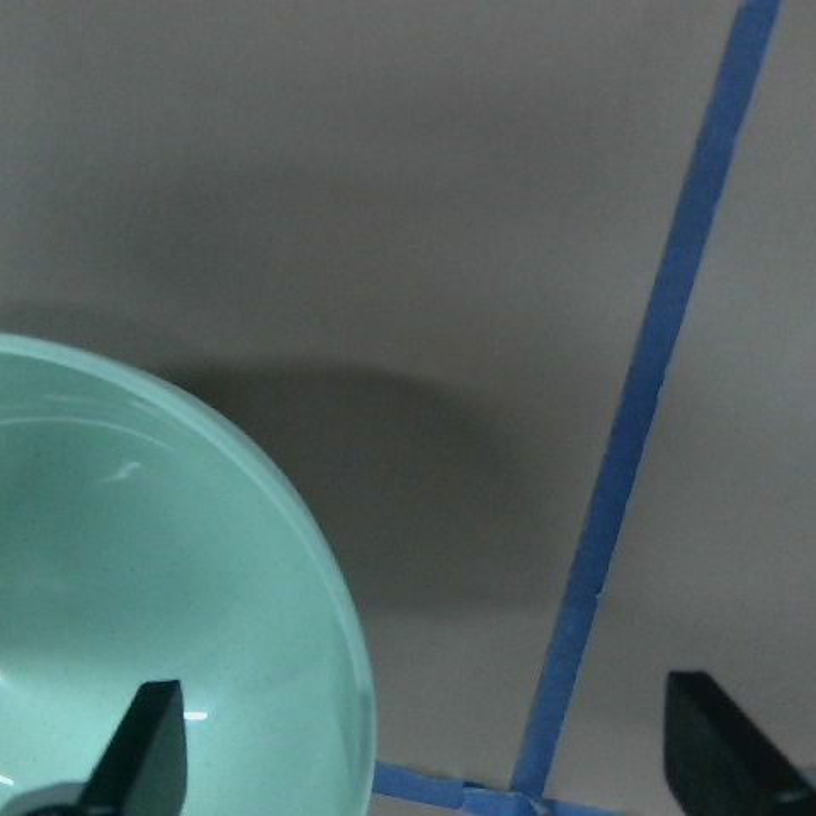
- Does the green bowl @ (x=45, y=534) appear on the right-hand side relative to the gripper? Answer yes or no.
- no
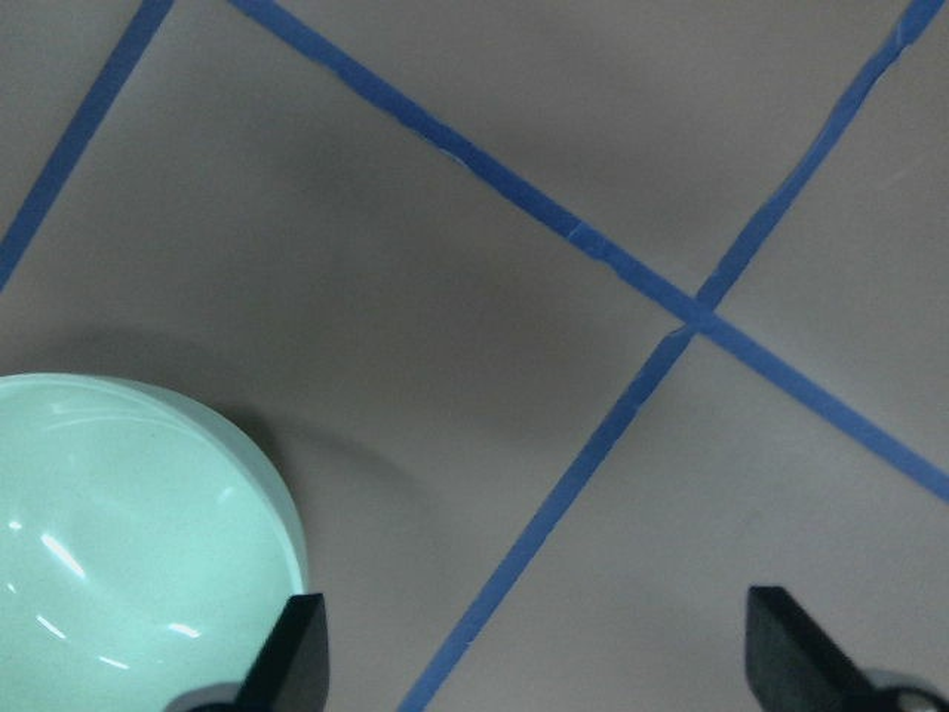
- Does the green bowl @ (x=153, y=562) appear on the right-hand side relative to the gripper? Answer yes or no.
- no
